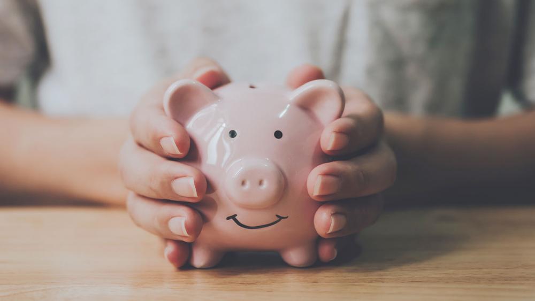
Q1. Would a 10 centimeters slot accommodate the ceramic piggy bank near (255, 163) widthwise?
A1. yes

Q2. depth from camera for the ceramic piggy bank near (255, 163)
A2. 31.4 centimeters

